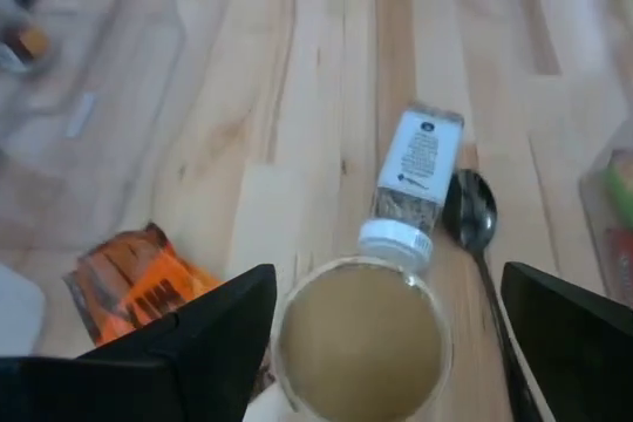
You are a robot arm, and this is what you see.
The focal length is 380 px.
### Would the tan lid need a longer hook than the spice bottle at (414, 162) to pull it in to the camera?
no

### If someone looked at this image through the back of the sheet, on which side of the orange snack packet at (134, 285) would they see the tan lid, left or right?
left

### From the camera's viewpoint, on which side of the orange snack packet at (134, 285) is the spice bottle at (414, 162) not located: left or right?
left

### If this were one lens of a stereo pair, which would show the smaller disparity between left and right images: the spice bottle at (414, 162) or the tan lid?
the spice bottle

